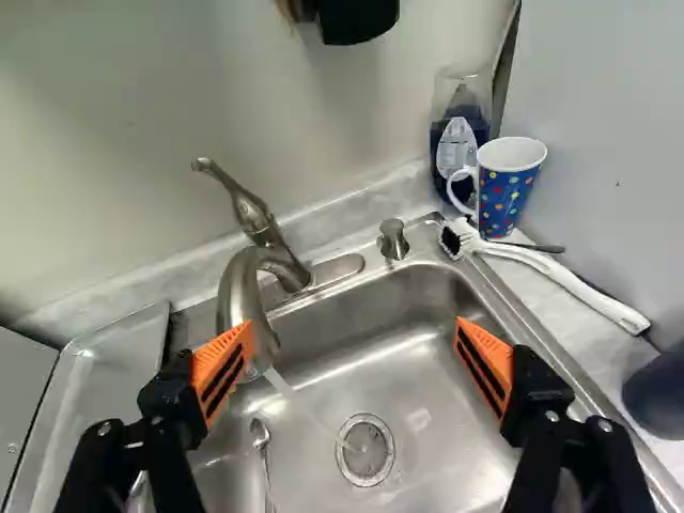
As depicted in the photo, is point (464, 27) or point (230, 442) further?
point (230, 442)

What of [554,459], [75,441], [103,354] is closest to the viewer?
[554,459]

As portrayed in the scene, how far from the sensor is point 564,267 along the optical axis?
35.5 cm

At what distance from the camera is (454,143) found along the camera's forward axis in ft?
1.291

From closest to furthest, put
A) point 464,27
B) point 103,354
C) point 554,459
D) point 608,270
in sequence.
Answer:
1. point 554,459
2. point 608,270
3. point 464,27
4. point 103,354

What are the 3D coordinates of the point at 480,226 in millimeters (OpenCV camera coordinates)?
(219, -70, 436)

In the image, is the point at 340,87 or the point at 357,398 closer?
the point at 340,87

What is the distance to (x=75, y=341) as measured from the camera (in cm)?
49.1

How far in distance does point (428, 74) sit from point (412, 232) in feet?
0.827

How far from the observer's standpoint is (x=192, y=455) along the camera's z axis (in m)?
0.433

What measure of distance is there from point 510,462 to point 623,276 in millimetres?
328

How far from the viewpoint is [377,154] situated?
0.456m

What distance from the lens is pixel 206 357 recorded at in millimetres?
135

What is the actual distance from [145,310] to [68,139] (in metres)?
0.313

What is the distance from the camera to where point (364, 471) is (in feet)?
1.501

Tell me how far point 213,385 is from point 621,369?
415 mm

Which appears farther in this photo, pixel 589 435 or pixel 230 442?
pixel 230 442

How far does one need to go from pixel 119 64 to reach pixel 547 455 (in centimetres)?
49.1

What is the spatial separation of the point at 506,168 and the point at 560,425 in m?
0.353

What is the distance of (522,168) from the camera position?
33.0cm

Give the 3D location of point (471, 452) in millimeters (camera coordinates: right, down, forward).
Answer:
(203, 315, 429)

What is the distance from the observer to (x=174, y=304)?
50.9 cm

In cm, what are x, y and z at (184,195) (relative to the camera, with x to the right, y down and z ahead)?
(-27.0, -11.6, 40.7)
